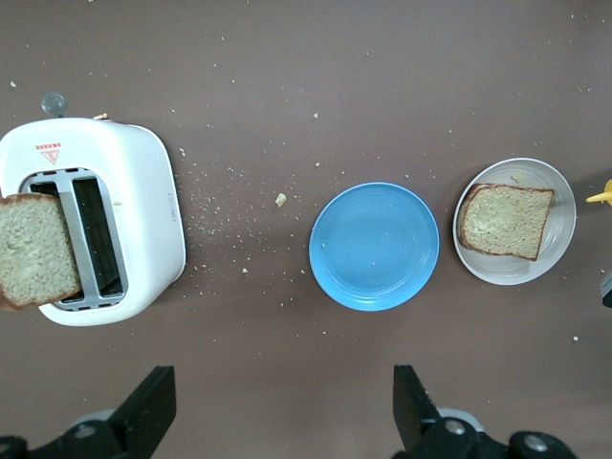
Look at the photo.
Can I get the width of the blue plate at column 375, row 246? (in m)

0.198 m

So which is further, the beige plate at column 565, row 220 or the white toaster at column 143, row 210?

The beige plate

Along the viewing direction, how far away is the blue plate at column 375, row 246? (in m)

0.573 m

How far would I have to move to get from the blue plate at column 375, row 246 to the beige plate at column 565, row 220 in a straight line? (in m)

0.302 m

